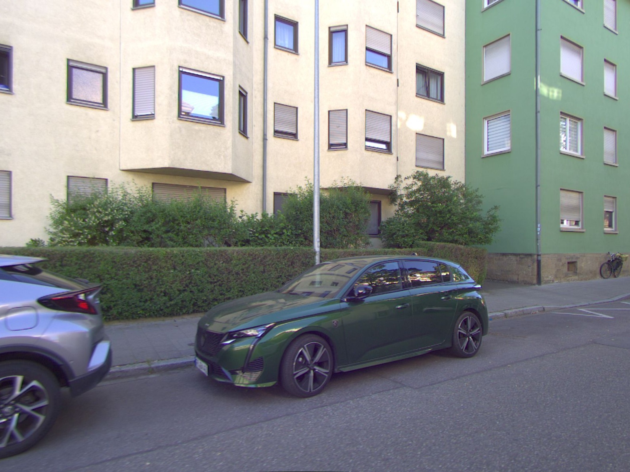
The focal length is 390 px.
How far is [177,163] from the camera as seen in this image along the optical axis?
9.59 meters

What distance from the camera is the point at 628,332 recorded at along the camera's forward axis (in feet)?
23.1

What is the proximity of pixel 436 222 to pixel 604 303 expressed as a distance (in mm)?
5047

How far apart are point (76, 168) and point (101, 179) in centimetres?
58

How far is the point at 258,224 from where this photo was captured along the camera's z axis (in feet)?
32.6

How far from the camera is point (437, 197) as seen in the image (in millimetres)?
12063

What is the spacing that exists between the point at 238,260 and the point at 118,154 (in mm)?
4509

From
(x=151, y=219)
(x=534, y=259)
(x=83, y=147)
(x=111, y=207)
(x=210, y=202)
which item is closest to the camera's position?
(x=111, y=207)

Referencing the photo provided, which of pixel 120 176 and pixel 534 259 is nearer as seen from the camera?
pixel 120 176

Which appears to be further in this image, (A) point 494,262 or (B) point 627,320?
(A) point 494,262

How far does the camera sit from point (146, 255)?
23.6 feet

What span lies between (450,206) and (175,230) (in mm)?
7939

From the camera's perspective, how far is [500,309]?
9.42 metres

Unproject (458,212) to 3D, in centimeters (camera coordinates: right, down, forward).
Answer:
(440, -70, 1200)

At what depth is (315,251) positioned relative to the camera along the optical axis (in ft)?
30.3

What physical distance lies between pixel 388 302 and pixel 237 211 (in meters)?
7.57

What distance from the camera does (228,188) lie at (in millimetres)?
11374

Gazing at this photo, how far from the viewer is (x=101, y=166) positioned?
957 cm

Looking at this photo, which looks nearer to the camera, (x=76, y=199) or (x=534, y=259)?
(x=76, y=199)

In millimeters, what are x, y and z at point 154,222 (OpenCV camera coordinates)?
(-3587, -291, 8599)

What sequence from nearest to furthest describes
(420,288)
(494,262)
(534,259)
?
(420,288) → (534,259) → (494,262)

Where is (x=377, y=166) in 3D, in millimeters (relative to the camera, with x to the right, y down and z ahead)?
(2076, -2259, 13134)

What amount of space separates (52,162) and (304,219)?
20.3ft
